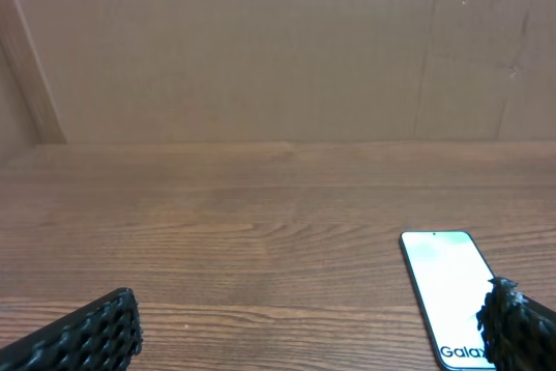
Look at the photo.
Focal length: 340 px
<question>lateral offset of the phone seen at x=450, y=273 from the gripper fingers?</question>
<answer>Right 142 mm.</answer>
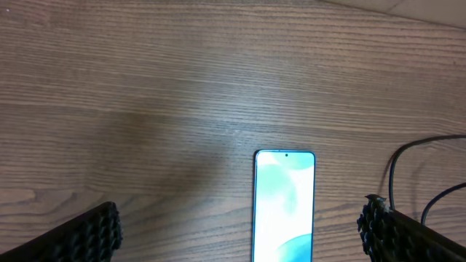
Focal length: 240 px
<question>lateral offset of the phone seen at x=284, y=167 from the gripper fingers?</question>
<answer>Right 60 mm.</answer>
